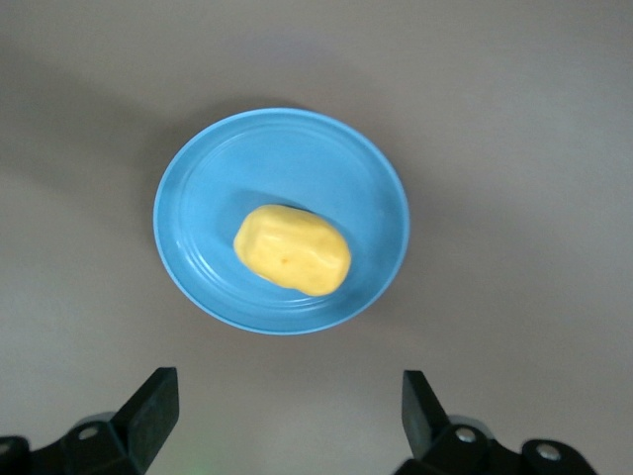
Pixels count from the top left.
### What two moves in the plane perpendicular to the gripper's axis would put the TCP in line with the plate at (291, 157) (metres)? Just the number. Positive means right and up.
[-0.009, 0.106]

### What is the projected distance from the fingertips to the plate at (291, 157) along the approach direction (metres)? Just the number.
0.137

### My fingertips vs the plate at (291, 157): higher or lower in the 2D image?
lower

